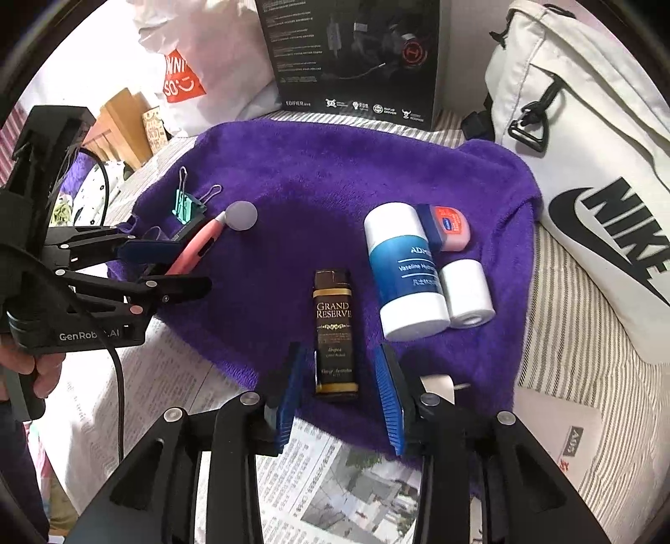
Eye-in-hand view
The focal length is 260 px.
To move the view from the white roll at 461,278 over to the brown bottle at 333,355, should the frame pan right or left?
Answer:
Left
If a robot told to pick up whichever of the brown bottle at 333,355 or the white roll at 461,278 is on the right grabbed the wrong one, which did it grab?
Answer:
The brown bottle
